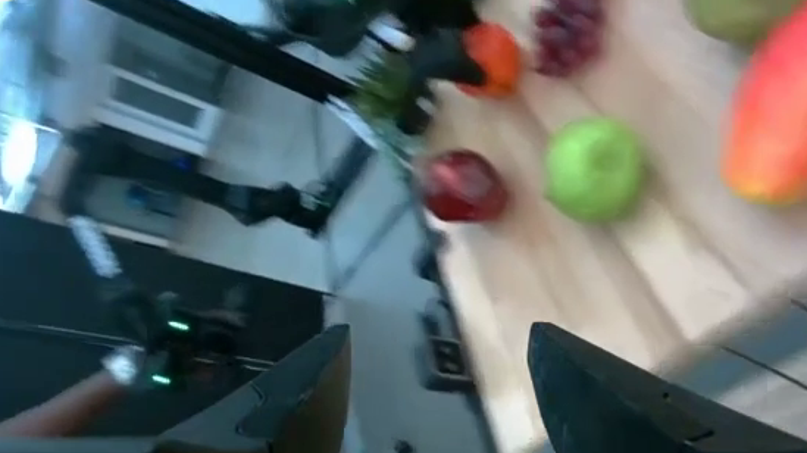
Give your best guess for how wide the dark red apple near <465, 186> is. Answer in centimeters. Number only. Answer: 7.9
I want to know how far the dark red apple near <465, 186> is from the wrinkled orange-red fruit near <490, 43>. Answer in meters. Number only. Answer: 0.164
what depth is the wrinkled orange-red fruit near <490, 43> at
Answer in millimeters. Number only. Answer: 494
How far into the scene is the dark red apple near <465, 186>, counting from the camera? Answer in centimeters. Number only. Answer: 45.4
